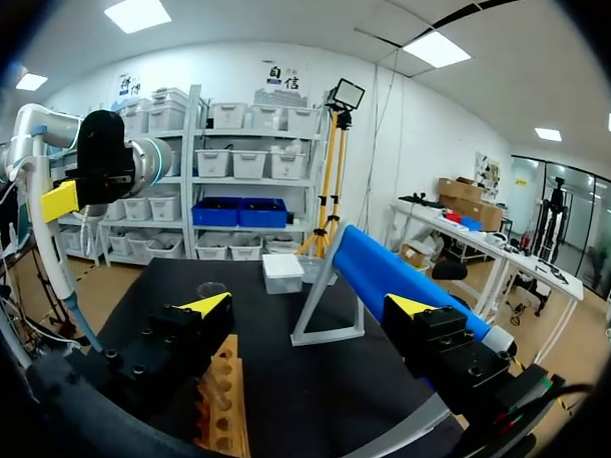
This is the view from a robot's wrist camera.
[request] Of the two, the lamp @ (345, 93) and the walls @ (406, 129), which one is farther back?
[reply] The walls, it's more distant.
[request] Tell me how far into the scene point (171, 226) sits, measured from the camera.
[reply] Somewhere near 168.7 cm.
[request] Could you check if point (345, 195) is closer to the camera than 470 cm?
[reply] yes
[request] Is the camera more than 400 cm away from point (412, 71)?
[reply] no
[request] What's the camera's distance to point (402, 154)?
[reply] I'd say 252.6 cm.
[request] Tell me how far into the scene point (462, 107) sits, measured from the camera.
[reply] About 249.4 cm.
